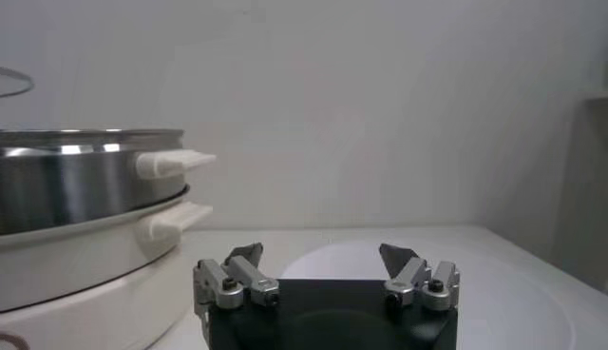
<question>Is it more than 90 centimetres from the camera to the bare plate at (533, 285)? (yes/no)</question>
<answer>No.</answer>
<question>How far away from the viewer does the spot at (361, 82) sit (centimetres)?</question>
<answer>Close to 63.8 centimetres.</answer>
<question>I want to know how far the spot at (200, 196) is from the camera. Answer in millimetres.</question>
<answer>Looks like 679 millimetres.</answer>
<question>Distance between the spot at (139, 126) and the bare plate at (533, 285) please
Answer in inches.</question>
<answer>Approximately 29.2 inches.</answer>
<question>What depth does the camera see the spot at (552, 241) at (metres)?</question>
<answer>I'd estimate 0.706 metres.</answer>
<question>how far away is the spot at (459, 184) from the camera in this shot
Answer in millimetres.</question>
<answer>678 millimetres from the camera.</answer>
